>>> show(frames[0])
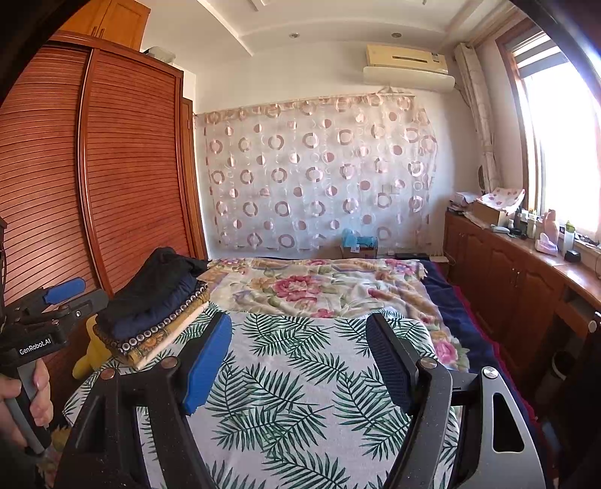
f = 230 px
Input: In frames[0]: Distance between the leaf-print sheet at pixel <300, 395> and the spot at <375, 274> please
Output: ~107.4 centimeters
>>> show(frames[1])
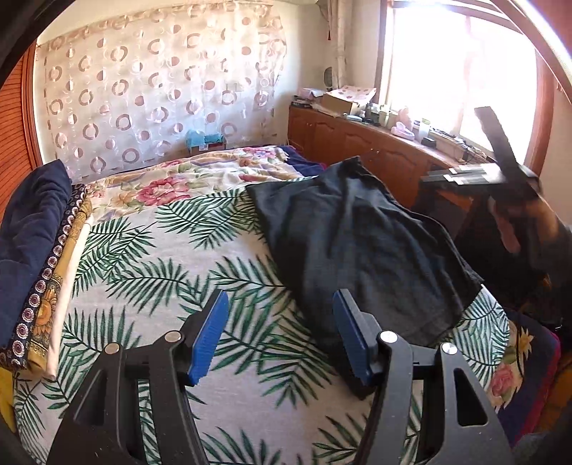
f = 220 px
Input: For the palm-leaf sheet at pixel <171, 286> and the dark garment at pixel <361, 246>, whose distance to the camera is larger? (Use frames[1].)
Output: the dark garment
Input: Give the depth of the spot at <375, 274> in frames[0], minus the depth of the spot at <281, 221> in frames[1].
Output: 95.2 centimeters
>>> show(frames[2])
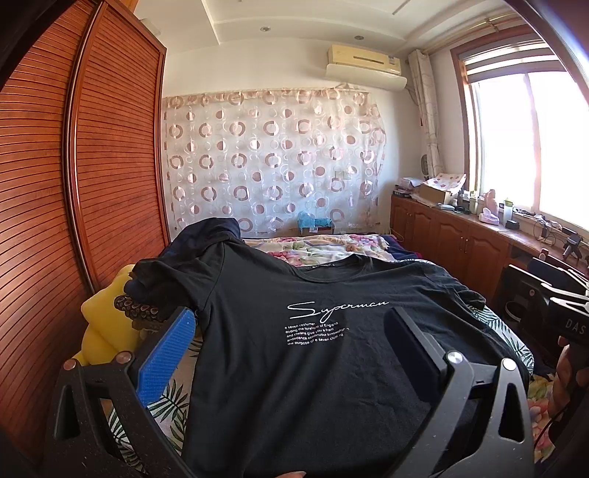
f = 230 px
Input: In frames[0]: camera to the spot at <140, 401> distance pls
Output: ~6.3 centimeters
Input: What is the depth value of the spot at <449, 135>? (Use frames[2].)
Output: ~162.8 centimeters
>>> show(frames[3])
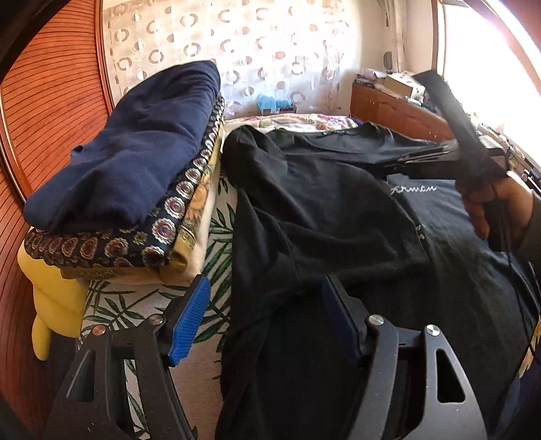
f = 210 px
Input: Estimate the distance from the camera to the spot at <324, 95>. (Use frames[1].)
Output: ~161.5 centimeters
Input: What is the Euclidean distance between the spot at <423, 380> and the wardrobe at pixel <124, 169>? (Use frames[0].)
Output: ~121.6 centimeters
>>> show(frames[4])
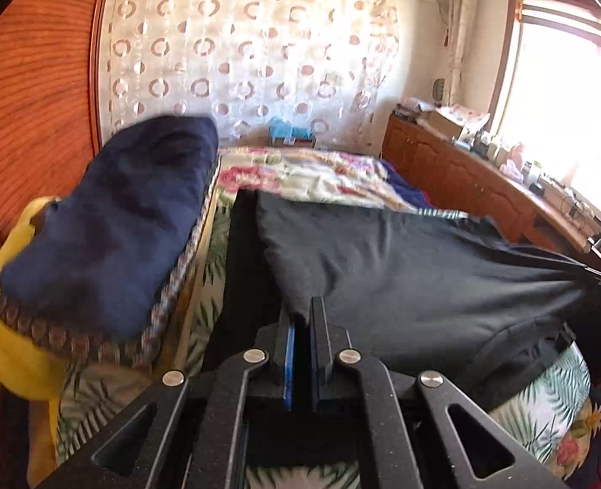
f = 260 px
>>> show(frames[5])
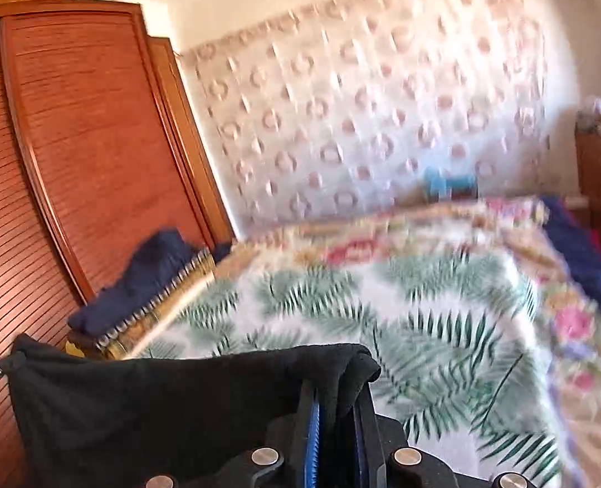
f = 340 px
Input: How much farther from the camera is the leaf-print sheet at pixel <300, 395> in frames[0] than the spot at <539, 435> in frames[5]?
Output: 10.1 centimeters
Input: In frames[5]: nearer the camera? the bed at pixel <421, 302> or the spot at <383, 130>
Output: the bed at pixel <421, 302>
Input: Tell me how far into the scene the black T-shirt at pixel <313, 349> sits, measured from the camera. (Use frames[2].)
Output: ~31.1 centimeters
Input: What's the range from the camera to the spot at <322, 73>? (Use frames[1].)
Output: ~183.6 centimeters
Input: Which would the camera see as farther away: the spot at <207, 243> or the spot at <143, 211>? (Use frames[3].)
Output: the spot at <207, 243>
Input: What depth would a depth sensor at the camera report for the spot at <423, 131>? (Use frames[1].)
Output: ~122.4 centimeters
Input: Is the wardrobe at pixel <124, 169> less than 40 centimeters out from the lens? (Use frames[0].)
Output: no
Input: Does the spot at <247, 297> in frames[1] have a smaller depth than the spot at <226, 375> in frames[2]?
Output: yes
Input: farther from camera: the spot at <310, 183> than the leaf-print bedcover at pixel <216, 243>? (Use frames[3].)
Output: yes
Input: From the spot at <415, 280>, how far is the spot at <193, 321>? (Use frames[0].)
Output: ~110.8 centimeters
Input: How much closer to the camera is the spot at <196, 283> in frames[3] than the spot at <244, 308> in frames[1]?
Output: 10.9 centimeters
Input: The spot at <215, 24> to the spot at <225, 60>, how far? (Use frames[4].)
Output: ~30.3 centimeters
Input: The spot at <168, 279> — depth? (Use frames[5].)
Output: ~61.1 centimeters
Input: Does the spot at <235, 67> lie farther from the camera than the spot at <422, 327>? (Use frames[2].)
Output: yes
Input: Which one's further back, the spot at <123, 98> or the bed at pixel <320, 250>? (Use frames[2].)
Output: the bed at pixel <320, 250>
